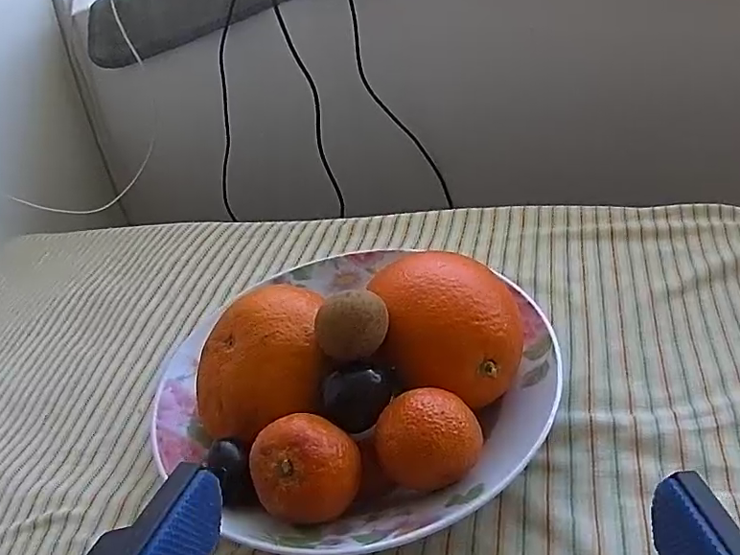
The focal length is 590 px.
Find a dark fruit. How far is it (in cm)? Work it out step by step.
Position in the image: (357, 393)
Endpoints: (329, 373), (382, 410)
Apparent size = √((382 − 329)² + (410 − 373)²) = 65 px
Actual size ≈ 2.3 cm
Distance from the camera = focal length × actual size ÷ apparent size = 590 × 2.3 ÷ 65 = 20.9 cm
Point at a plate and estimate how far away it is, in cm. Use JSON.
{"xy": [516, 424], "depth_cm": 22.4}
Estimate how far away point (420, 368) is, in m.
0.218
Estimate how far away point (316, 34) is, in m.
0.486
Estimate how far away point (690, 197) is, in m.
0.533
